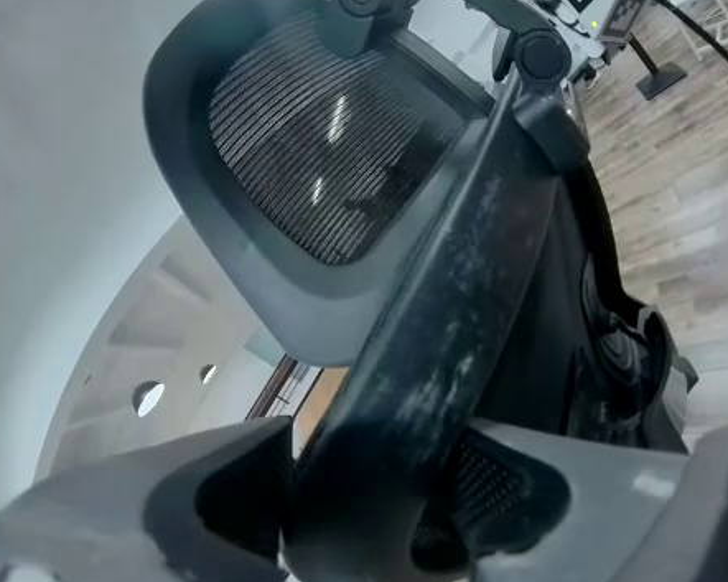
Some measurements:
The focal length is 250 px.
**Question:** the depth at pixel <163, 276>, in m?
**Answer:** Estimated at 3.92 m.

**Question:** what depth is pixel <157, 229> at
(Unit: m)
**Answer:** 1.37 m.

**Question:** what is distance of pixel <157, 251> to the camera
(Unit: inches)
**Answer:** 55 in from the camera.

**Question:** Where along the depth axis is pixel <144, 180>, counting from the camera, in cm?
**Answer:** Maybe 138 cm.

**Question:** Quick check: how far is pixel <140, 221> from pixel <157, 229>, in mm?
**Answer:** Estimated: 161 mm.

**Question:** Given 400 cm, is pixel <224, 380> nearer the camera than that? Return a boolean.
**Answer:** False

